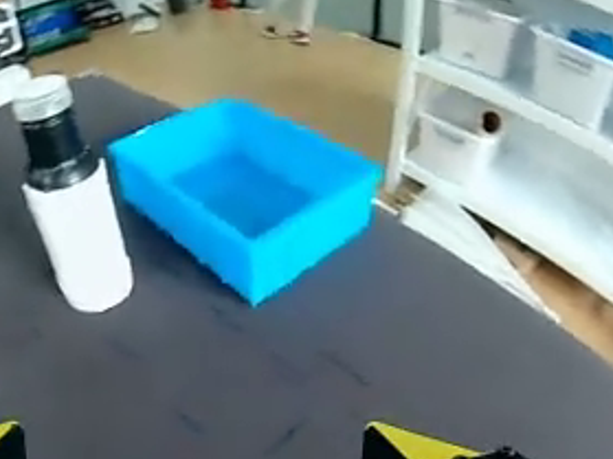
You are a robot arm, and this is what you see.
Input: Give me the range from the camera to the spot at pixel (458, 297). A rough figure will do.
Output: Depth: 16 in.
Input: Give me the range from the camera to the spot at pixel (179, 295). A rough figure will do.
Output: Depth: 15 in.
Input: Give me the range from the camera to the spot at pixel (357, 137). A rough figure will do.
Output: Depth: 89 in.
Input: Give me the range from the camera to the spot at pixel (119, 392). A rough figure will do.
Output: Depth: 12 in.
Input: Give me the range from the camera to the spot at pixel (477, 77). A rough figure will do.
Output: Depth: 53 in.
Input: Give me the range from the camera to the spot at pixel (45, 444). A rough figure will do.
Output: Depth: 10 in.
